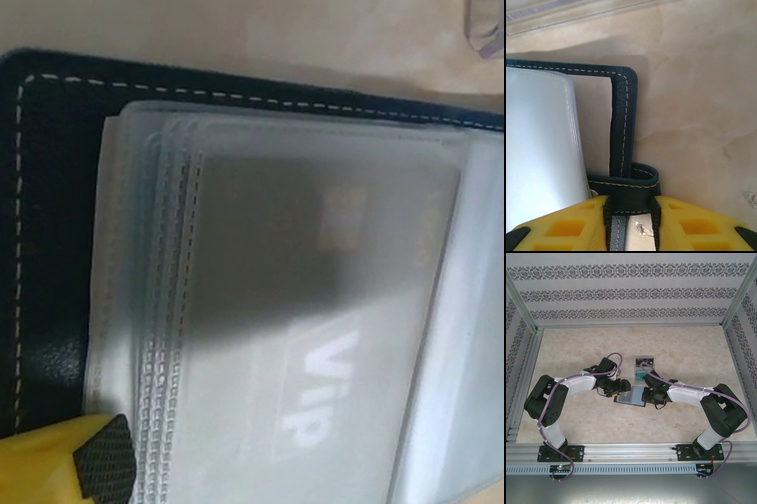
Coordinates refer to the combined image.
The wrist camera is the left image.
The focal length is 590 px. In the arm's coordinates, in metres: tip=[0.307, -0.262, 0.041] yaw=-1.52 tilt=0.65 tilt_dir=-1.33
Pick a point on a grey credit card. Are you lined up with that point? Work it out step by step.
Grey credit card: pixel (310, 304)
Where the gripper would land if lowered straight down: (280, 398)
Gap right in the picture ≈ 0.007 m
Gap up in the picture ≈ 0.018 m
Picture right, in the arm's axes = (cos(yaw), sin(yaw)) = (cos(-1.52), sin(-1.52)) = (0.051, -0.999)
Picture up, in the arm's axes = (-sin(yaw), cos(yaw)) = (0.999, 0.051)
Move = gap right * picture right + gap up * picture up = 0.007 * (0.051, -0.999) + 0.018 * (0.999, 0.051) = (0.018, -0.006) m
Goal = tip + move = (0.307, -0.262) + (0.018, -0.006) = (0.325, -0.268) m
Length of the move = sqrt(0.018^2 + (-0.006)^2) = 0.019 m
Lined up (within 0.02 m)? 0.019 < 0.02, so yes
